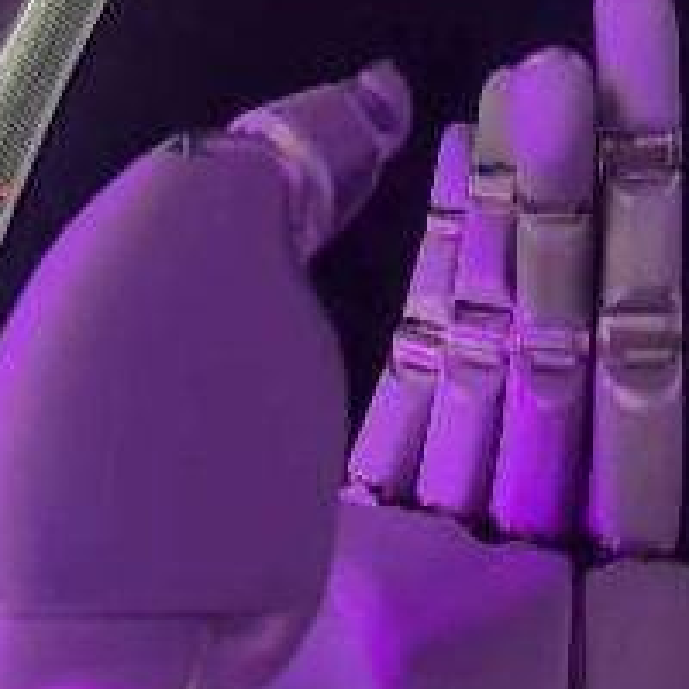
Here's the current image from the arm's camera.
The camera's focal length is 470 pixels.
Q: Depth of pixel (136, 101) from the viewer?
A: 107.5 centimetres
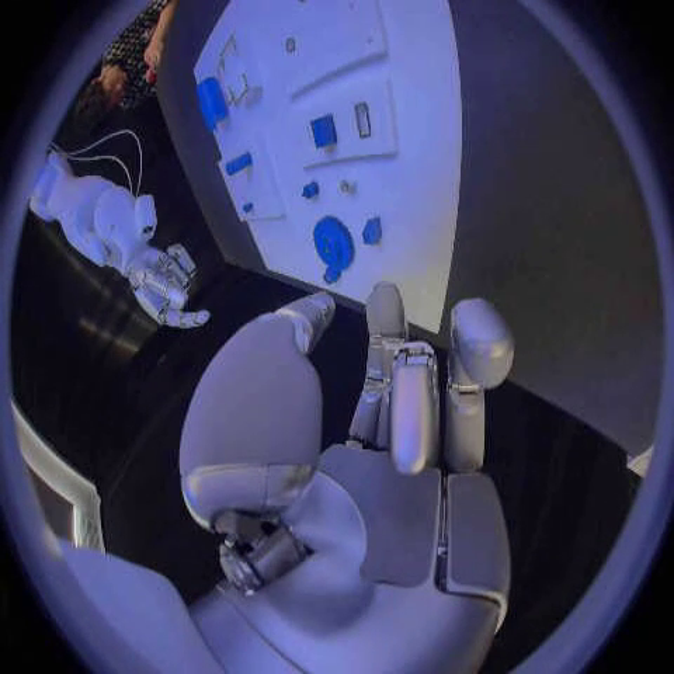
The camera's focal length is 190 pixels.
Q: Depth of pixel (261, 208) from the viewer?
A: 27.1 centimetres
